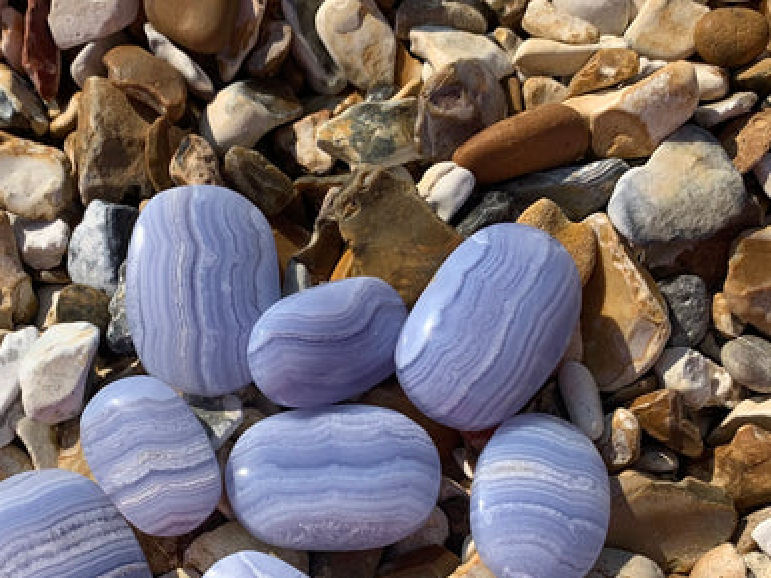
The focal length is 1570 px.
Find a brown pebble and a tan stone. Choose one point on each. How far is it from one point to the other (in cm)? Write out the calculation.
Brown pebble: at (525, 143), depth: about 22.2 cm
Tan stone: at (621, 314), depth: about 21.5 cm
Difference in the image plane: about 2.8 cm
Depth difference = 22.2 - 21.5 = 0.7 cm
Total distance = sqrt(difference in the image plane^2 + depth difference^2) = sqrt(2.8^2 + 0.7^2) = 2.9 cm
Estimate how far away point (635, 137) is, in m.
0.222
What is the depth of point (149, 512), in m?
0.210
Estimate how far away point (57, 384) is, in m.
0.216
